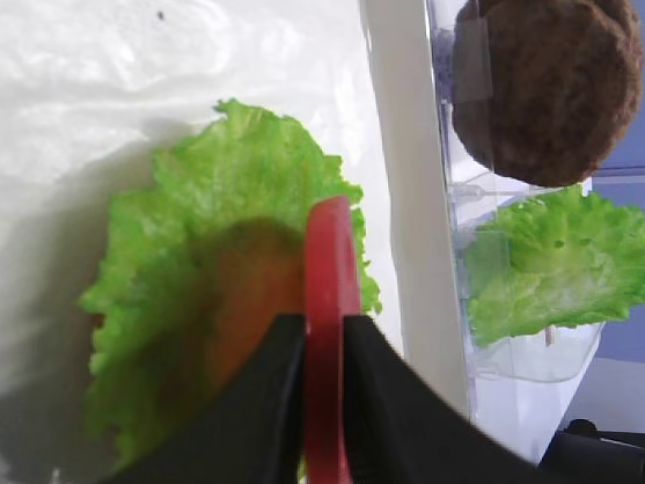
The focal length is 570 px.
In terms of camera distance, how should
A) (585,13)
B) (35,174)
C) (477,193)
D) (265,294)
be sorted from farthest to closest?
1. (477,193)
2. (585,13)
3. (265,294)
4. (35,174)

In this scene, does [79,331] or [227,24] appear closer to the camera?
[79,331]

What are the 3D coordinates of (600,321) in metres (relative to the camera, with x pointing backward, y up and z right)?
(-0.351, -0.048, 0.170)

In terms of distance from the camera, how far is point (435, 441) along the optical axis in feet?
0.23

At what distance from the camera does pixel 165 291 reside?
0.444 ft

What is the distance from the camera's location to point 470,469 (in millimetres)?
65

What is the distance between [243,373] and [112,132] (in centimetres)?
8.4

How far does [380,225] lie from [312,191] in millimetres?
77

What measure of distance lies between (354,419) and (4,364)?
0.08 m

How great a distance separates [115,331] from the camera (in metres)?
0.12

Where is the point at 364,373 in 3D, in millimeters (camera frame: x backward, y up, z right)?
(-92, -21, 7)

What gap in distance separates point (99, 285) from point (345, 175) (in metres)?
0.12

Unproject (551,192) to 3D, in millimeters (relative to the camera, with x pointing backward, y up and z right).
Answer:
(-301, 26, 121)

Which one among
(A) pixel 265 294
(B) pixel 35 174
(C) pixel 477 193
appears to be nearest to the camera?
(B) pixel 35 174

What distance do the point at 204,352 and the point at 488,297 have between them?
0.21 m

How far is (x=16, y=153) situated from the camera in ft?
0.42

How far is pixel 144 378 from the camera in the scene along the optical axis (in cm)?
13.0

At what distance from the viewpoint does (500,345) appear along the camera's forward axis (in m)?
0.34

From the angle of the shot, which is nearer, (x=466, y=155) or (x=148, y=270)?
(x=148, y=270)

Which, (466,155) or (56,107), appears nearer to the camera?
(56,107)

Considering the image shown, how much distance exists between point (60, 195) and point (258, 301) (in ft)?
0.19

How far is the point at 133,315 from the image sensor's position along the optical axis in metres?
0.13

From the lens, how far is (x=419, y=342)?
27.1cm
